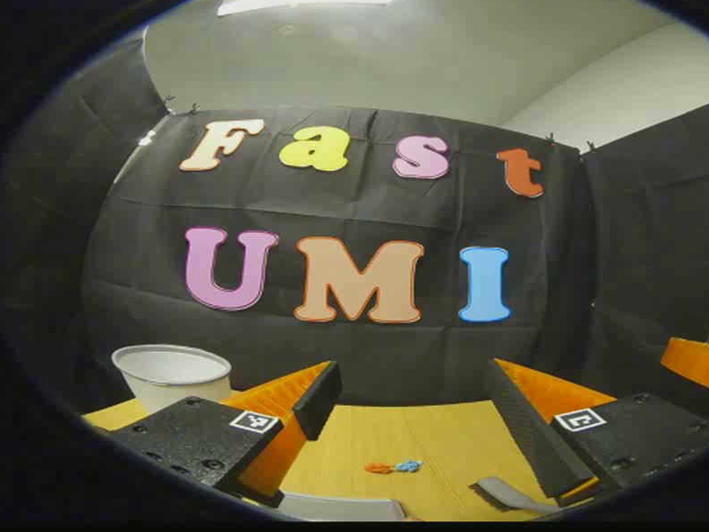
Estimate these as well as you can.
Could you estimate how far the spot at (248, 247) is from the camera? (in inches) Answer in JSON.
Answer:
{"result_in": 24.9}
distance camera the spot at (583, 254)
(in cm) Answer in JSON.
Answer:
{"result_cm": 63.4}
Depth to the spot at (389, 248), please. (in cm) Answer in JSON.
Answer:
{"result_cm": 63.6}
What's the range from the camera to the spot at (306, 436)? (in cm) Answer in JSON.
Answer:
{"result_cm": 9.2}
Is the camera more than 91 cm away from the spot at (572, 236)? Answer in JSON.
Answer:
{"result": false}
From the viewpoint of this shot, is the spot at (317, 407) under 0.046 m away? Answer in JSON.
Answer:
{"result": false}
